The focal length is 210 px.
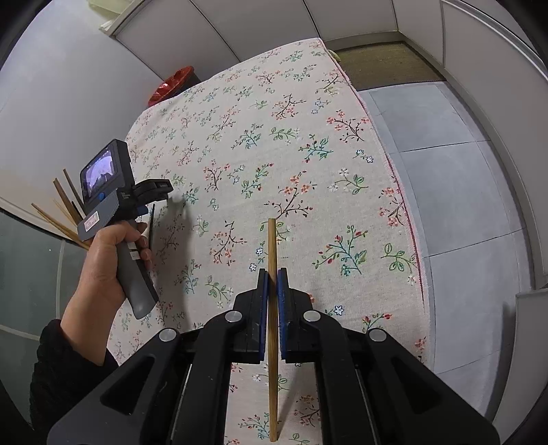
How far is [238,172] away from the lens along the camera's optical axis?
278 millimetres

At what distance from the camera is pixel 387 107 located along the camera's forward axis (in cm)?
55.1

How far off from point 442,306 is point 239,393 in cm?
46.1

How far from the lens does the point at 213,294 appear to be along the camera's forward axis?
233 millimetres

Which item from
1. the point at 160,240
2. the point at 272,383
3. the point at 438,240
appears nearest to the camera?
the point at 272,383

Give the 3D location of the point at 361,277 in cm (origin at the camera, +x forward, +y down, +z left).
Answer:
(17.0, 4.7, -7.6)

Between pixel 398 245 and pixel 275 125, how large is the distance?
0.223m

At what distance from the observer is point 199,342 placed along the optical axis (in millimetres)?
63

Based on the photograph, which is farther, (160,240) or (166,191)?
(160,240)

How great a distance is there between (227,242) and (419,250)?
0.679 ft

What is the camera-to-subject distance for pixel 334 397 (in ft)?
0.135

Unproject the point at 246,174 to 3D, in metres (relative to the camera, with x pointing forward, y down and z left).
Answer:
(0.271, -0.065, 0.037)

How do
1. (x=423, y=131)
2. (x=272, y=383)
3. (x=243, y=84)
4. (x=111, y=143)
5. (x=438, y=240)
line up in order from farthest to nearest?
(x=423, y=131) → (x=438, y=240) → (x=243, y=84) → (x=111, y=143) → (x=272, y=383)

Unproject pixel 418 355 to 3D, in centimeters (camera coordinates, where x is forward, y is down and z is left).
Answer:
(12.0, 11.0, -12.1)

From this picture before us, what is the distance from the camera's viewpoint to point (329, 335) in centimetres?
6.7

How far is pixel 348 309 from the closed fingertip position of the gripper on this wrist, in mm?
82

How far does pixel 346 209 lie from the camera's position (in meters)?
0.196

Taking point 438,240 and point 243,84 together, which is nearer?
point 243,84

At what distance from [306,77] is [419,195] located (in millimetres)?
393

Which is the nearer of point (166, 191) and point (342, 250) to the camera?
point (342, 250)

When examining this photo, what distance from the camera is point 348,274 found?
17.6cm

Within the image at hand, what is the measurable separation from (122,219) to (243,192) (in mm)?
151

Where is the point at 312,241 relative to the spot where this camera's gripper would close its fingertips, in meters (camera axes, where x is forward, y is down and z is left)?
(0.072, -0.019, -0.036)

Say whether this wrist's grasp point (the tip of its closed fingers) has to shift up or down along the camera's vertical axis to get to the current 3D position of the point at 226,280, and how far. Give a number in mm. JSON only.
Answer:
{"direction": "down", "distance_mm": 29}

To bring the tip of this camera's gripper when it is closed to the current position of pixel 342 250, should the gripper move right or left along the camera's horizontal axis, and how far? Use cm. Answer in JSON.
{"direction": "right", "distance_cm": 6.2}

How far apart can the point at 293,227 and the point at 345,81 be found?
0.238 metres

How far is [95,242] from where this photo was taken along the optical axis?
5.97 inches
